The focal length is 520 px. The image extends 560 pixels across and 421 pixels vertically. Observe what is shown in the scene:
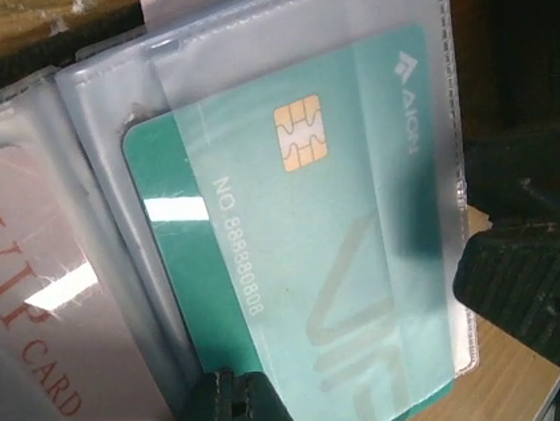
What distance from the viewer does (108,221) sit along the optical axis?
0.071 m

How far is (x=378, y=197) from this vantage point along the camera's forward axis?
98mm

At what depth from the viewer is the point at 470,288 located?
9.7 centimetres

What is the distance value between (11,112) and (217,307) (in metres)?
0.045

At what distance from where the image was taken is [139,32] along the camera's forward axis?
0.074 metres

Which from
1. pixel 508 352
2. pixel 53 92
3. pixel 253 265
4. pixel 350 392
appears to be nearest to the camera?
pixel 53 92

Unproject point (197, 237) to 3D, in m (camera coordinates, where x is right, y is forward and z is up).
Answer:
(-0.013, 0.080, -0.004)

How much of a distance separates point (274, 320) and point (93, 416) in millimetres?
35

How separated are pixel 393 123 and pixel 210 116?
35mm

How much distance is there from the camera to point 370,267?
10.3 cm

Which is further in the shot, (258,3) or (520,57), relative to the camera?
(520,57)

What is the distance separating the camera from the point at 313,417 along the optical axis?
4.19 inches

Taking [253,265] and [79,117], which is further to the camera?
[253,265]

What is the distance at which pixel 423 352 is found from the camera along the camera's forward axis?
0.120 metres

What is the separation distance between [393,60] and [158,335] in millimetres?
59

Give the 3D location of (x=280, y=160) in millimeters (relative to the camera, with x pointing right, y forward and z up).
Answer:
(0, 84, 8)

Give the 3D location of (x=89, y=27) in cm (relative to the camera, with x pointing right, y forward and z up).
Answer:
(-2.6, 7.0, 2.5)

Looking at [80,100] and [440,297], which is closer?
[80,100]

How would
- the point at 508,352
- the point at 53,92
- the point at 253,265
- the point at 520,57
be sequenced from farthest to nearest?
the point at 508,352 > the point at 520,57 > the point at 253,265 > the point at 53,92

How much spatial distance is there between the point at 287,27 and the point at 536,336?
69 millimetres

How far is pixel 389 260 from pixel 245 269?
0.033m

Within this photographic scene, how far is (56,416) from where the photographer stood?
0.227 feet

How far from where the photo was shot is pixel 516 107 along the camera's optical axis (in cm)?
16.6
